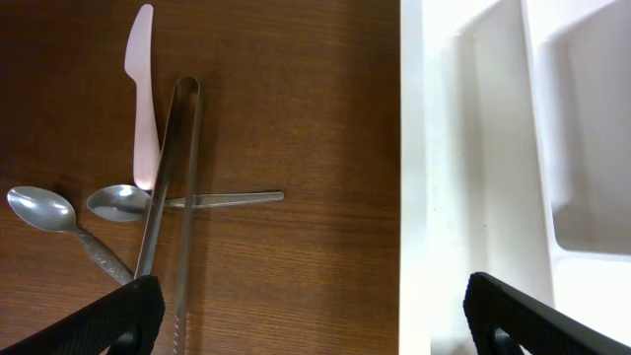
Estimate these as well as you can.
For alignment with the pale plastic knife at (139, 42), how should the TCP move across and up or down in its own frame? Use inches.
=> left by 6.2 in, then up by 2.2 in
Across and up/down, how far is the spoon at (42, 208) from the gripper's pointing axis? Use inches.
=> left by 7.7 in, then down by 1.8 in
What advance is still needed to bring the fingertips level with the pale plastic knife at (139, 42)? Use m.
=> about 0.233 m
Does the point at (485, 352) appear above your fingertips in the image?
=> no
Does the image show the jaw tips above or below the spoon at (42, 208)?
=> below
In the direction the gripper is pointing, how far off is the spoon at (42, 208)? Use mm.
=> about 122 mm
